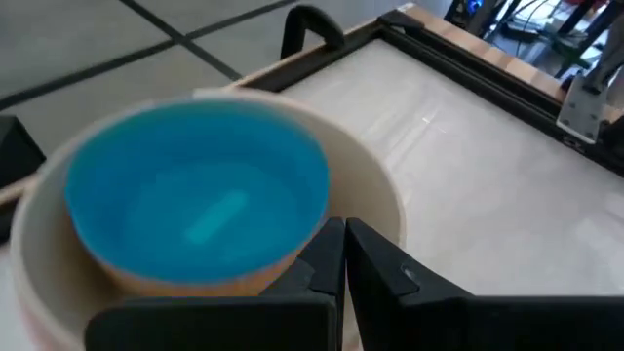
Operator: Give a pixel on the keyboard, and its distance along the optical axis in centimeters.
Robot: No keyboard in view, so I can't say.
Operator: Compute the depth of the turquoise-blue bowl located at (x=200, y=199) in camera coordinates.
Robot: Somewhere near 17.8 centimeters.
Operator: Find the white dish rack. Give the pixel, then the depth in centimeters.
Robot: I don't see a white dish rack.
